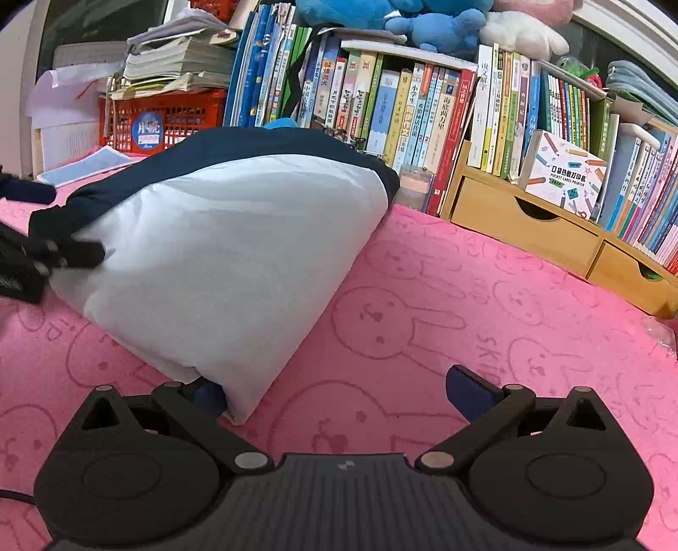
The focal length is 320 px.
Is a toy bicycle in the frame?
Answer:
nope
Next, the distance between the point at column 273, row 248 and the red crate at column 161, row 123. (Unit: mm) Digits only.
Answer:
493
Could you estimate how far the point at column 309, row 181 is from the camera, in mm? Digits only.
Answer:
220
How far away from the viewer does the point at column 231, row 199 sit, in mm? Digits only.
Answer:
188
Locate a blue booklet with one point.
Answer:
column 85, row 165
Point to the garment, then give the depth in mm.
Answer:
column 229, row 254, 157 millimetres
